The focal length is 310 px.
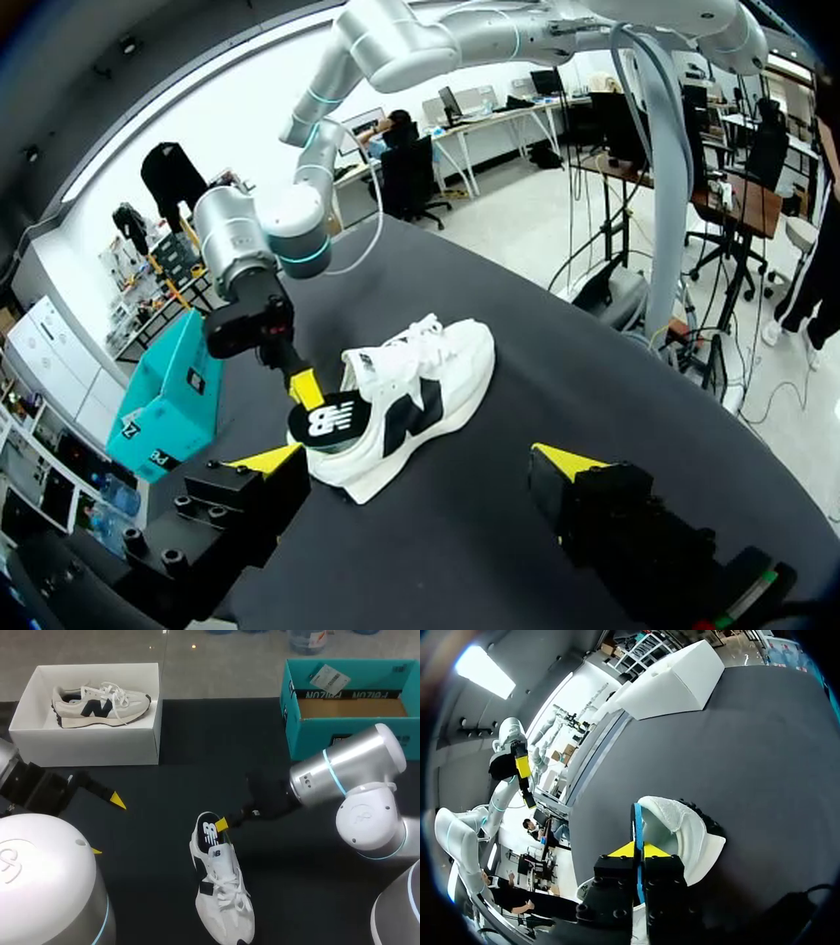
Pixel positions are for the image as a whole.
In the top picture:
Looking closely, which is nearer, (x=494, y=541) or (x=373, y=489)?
(x=494, y=541)

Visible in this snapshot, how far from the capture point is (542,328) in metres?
0.435

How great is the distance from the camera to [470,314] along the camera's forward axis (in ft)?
1.691

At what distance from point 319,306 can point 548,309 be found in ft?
1.744

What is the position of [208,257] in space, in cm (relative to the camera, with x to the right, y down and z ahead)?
(-28.7, -8.3, 34.7)

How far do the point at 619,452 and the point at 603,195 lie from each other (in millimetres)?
2734

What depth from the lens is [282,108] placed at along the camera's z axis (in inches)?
93.84

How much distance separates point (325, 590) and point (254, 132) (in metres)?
3.409

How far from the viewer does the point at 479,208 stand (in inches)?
109.59

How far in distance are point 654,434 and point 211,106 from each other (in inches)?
145.59

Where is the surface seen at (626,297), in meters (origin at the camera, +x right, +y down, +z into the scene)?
(0.757, -0.078, 0.955)

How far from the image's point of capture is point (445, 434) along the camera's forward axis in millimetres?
361

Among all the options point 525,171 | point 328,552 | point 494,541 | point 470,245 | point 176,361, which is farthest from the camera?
point 525,171

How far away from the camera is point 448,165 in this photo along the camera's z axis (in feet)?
11.072

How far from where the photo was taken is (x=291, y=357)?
0.319 m

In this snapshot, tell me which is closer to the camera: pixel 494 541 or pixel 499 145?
pixel 494 541

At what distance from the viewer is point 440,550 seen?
9.89 inches
